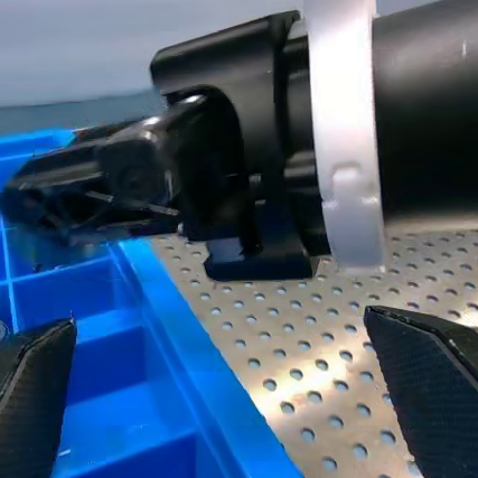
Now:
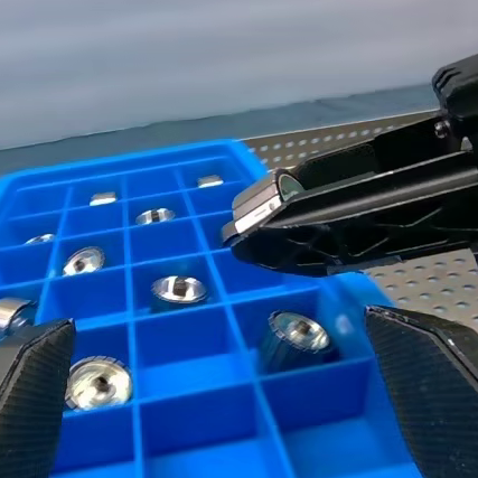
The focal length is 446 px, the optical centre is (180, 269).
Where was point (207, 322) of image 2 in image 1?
hidden
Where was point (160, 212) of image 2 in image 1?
out of view
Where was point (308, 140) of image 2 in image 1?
hidden
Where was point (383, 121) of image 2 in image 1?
hidden
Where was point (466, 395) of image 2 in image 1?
on the gripper
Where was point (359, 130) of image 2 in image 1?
hidden
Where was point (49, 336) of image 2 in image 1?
on the gripper
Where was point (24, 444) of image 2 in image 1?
on the gripper
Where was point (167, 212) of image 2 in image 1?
out of view
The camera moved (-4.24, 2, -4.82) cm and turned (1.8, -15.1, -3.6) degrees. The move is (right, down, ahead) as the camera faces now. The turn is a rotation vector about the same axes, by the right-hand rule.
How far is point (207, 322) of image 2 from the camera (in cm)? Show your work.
Same point in image 1: hidden, so can't triangulate
Estimated depth ≈ 24.8 cm
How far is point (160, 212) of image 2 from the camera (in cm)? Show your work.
Same point in image 1: out of view, so can't triangulate
Estimated depth ≈ 36.5 cm
